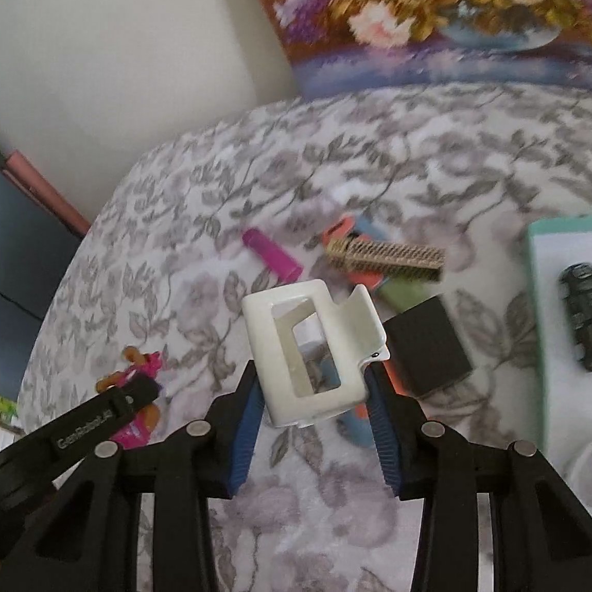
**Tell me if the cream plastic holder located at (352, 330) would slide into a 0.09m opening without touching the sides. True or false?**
True.

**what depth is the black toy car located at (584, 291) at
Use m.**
Roughly 0.141m.

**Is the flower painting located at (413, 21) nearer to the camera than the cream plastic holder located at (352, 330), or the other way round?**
I'd say the cream plastic holder.

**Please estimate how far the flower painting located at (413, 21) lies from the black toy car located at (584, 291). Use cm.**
Best guess: 37.2cm.

